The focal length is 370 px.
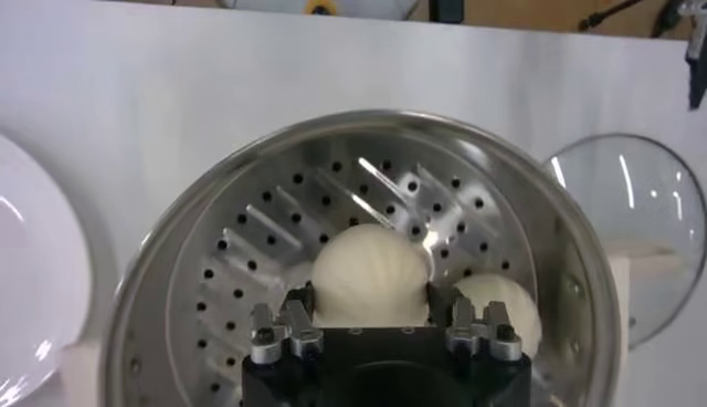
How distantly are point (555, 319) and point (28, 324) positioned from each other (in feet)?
1.629

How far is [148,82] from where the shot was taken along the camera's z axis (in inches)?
14.37

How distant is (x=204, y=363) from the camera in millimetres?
264

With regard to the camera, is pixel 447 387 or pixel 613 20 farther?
pixel 613 20

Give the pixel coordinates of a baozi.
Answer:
[368,273]

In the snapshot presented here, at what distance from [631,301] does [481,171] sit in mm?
367

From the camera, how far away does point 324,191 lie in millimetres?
254

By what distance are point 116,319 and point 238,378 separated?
0.382 feet

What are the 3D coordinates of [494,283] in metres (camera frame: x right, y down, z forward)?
(0.100, 0.053, 0.264)

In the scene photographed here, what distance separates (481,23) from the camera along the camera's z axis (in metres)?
1.102

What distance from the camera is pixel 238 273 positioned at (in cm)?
25.6

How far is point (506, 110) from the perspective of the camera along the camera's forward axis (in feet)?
1.387

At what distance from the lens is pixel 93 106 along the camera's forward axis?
0.361m

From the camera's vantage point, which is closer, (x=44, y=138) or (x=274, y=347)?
(x=274, y=347)

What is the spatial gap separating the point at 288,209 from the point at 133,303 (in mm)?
107

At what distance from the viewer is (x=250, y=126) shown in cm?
38.5

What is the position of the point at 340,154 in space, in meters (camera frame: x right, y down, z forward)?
(-0.011, -0.038, 0.251)

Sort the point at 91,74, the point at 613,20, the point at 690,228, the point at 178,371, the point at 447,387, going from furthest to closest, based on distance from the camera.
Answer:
the point at 613,20 > the point at 690,228 > the point at 91,74 > the point at 178,371 > the point at 447,387
